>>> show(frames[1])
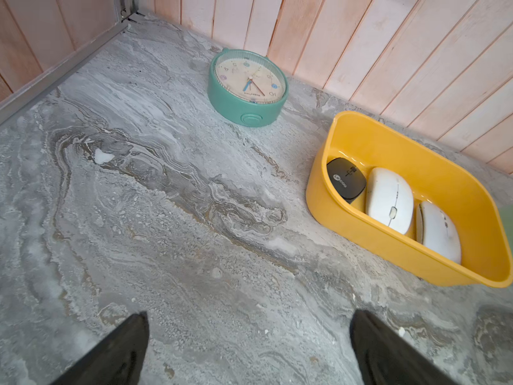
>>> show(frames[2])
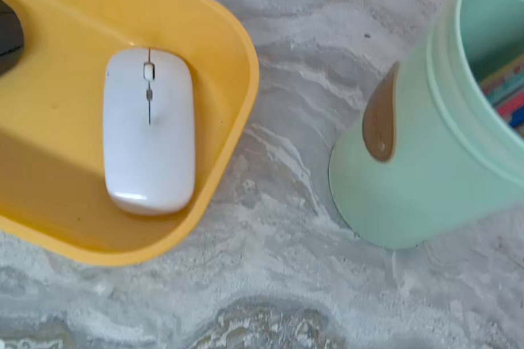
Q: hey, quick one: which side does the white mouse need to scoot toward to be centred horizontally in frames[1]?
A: left
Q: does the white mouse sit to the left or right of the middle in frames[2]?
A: left
